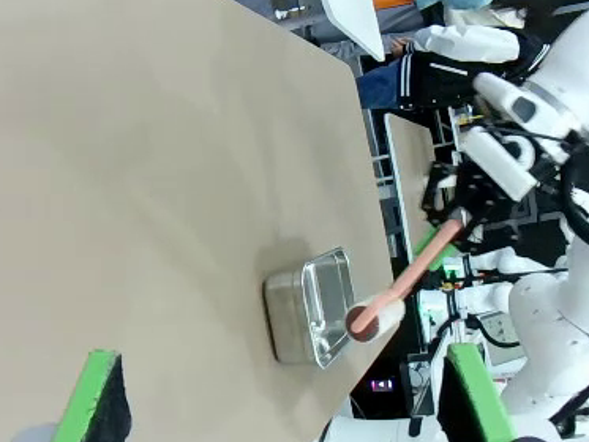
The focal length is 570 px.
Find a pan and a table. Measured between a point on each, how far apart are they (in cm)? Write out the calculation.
Pan: at (310, 305), depth: about 63.5 cm
Table: at (11, 163), depth: about 35.2 cm
Difference in the image plane: about 25.5 cm
Depth difference = 63.5 - 35.2 = 28.3 cm
Straight-line distance = sqrt(difference in the image plane^2 + depth difference^2) = sqrt(25.5^2 + 28.3^2) = 38.1 cm
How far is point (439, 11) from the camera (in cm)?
351.6
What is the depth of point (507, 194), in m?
0.554
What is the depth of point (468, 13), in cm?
336.1
